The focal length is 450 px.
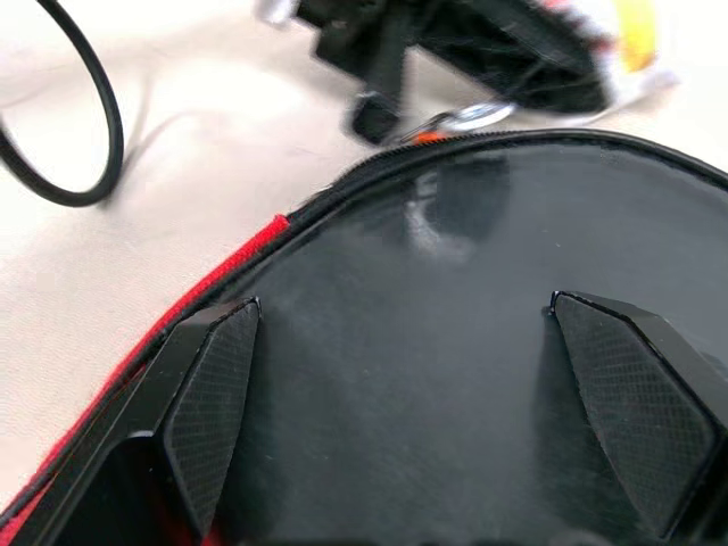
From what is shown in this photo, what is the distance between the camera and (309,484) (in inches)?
3.34

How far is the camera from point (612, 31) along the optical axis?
13.0cm

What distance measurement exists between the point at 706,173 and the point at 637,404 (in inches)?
3.53

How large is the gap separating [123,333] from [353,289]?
58mm

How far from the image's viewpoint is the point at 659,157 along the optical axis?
129mm

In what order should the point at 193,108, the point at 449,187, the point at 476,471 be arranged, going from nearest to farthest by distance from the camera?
1. the point at 476,471
2. the point at 449,187
3. the point at 193,108

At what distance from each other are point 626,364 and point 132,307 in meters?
0.11

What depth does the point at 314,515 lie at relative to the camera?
3.22 inches

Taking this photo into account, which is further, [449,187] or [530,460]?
[449,187]

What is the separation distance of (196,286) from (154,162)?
6.4 centimetres

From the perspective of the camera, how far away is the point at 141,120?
0.16 metres

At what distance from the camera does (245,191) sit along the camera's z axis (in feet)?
0.46

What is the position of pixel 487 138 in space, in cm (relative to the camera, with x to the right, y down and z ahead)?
(3.6, -3.8, 12.6)

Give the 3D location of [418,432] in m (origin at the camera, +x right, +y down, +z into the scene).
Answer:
(0.012, 0.032, 0.090)

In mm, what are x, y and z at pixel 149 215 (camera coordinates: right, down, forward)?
(-63, -17, 136)

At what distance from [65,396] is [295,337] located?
0.178ft

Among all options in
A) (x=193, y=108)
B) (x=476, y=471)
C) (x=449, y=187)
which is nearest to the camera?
(x=476, y=471)

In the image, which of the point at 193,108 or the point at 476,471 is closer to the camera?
the point at 476,471

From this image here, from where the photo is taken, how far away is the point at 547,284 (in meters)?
0.11

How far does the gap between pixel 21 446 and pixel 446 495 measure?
3.48 inches

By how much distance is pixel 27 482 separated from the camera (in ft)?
0.29

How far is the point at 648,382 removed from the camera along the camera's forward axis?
69 millimetres

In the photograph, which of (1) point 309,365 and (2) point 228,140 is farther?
(2) point 228,140
